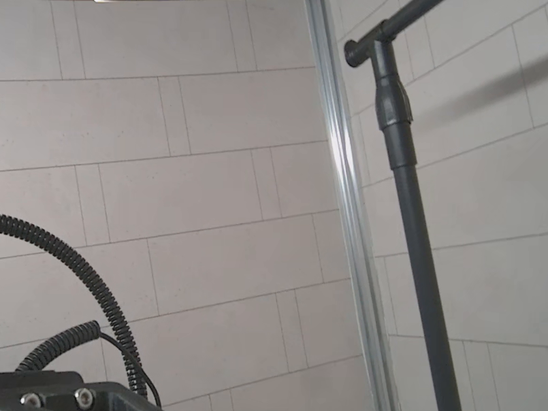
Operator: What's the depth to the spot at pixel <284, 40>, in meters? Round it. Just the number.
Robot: 0.88
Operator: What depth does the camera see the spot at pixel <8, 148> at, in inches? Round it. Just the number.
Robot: 25
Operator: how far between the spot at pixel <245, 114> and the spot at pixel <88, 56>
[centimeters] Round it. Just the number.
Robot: 28
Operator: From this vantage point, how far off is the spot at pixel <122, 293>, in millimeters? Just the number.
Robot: 671
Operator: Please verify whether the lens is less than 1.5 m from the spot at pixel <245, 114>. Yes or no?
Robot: Yes.
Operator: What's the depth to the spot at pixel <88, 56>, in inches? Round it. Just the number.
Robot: 28
